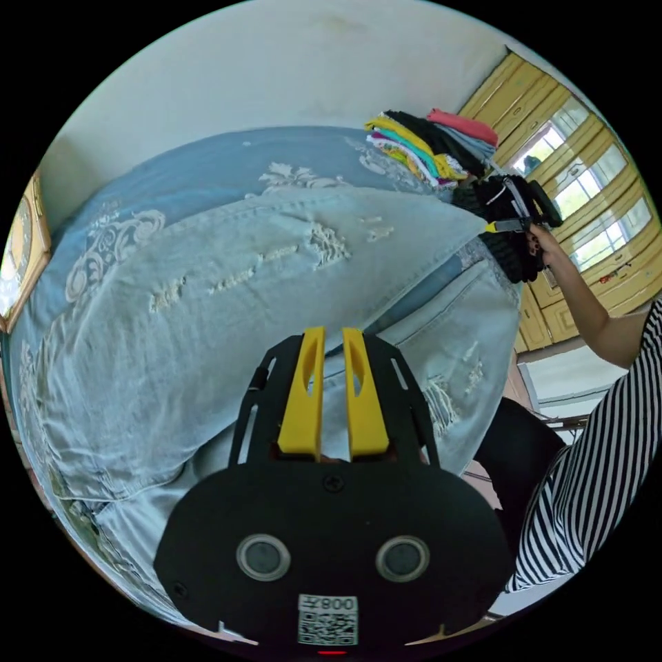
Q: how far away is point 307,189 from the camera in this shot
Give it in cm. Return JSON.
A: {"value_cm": 38}
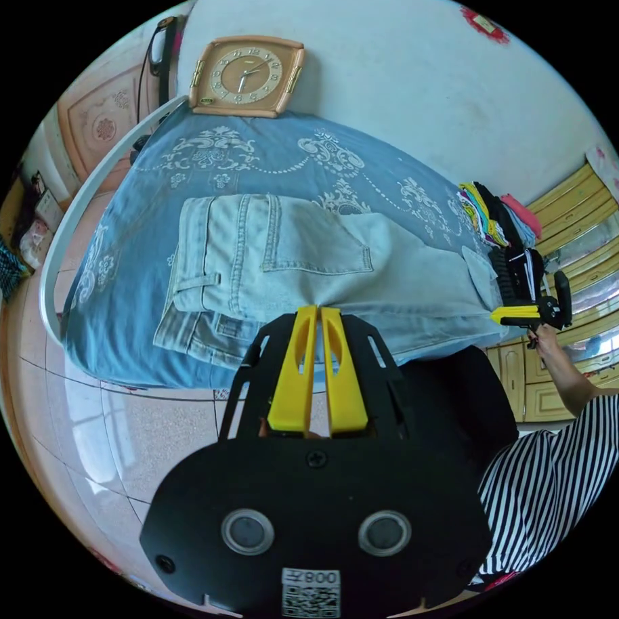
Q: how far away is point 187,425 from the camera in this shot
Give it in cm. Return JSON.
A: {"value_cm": 79}
